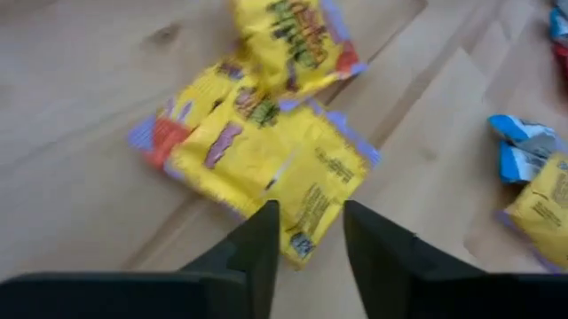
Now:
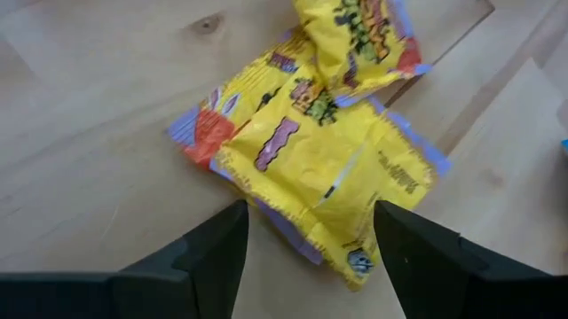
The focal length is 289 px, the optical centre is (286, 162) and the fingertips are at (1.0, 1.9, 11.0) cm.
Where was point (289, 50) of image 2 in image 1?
[236, 60]
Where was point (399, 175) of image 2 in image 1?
[336, 167]
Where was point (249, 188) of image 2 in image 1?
[200, 184]
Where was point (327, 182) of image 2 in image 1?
[268, 175]
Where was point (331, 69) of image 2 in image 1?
[274, 76]
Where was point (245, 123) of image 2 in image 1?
[194, 128]
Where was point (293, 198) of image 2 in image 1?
[238, 191]
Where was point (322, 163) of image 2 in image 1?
[263, 160]
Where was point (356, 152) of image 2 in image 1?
[295, 149]
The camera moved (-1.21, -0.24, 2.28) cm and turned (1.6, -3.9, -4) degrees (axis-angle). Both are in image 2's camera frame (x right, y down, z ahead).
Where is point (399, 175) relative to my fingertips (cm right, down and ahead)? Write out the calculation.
In image 1: (336, 167)
Lens distortion: small
Without the rotation = (336, 167) rotated by (-1.6, 3.9, 4) degrees = (356, 179)
Parallax in x = 356 - 399 = -43 px
Pixels from centre = 356 - 286 = 70 px
Depth = (focal length * move right - pixels from centre * move ahead) / parallax = (289 * (-1.21) - 70 * 2.28) / (-43) = (-349.69 - 159.6) / (-43) = -509.29 / (-43) = 11.8 cm
Right of the camera = (x - centre x) * depth / focal length = (399 - 286) * 11.8 / 289 = 4.6 cm
Down from the camera = (y - centre y) * depth / focal length = (175 - 162) * 11.8 / 289 = 0.5 cm
From the fingertips = (right, down, depth) - fingertips = (4.6, 0.5, 11.8) - (1.0, 1.9, 11.0) = (3.6, -1.4, 0.8) cm
Between the fingers? maybe
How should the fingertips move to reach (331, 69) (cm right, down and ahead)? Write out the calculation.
In image 1: (274, 76)
Lens distortion: small
Without the rotation = (274, 76) rotated by (-1.6, 3.9, 4) degrees = (299, 85)
Parallax in x = 299 - 331 = -32 px
Pixels from centre = 299 - 286 = 13 px
Depth = (focal length * move right - pixels from centre * move ahead) / parallax = (289 * (-1.21) - 13 * 2.28) / (-32) = (-349.69 - 29.64) / (-32) = -379.33 / (-32) = 11.9 cm
Right of the camera = (x - centre x) * depth / focal length = (331 - 286) * 11.9 / 289 = 1.9 cm
Down from the camera = (y - centre y) * depth / focal length = (69 - 162) * 11.9 / 289 = -3.8 cm
From the fingertips = (right, down, depth) - fingertips = (1.9, -3.8, 11.9) - (1.0, 1.9, 11.0) = (0.9, -5.7, 0.9) cm
Between the fingers? no
